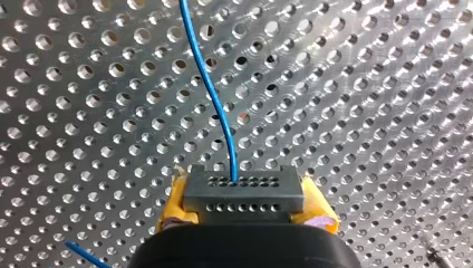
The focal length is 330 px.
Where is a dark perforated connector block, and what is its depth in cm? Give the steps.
Position in the image: (258, 199)
Endpoints: (184, 194), (302, 194)
Size in pixels = 302 - 184 = 118 px
True size ~ 4.0 cm
Distance from the camera = focal length * true size / size in pixels = 330 * 4.0 / 118 = 11.2 cm
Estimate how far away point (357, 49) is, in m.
0.22
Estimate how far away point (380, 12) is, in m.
0.21
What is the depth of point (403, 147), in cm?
25.7
